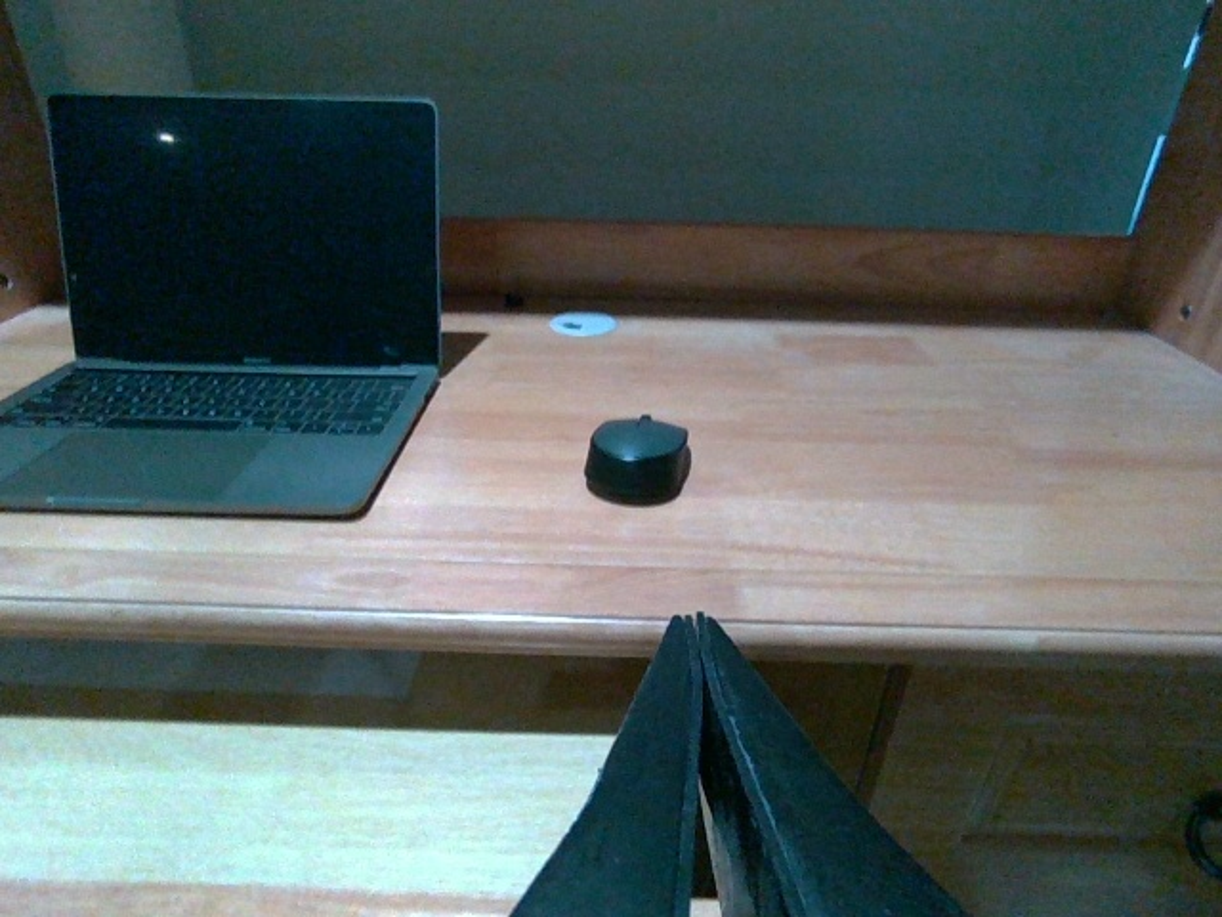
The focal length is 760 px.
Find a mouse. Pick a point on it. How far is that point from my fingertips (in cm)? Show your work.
Where the fingertips would meet: at (671, 638), depth ≈ 10.0 cm
Mouse: at (638, 463), depth ≈ 43.7 cm
Forward = object depth - fingertip depth = 43.7 - 10.0 = 33.7 cm
Right of the fingertips ≈ 0.7 cm
Down from the fingertips ≈ -2.5 cm
Straight-line distance = √(forward² + right² + down²) = √(33.7² + 0.7² + (-2.5)²) = 33.8 cm
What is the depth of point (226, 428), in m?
0.507
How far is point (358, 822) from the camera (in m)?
0.353
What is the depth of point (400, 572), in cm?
38.5
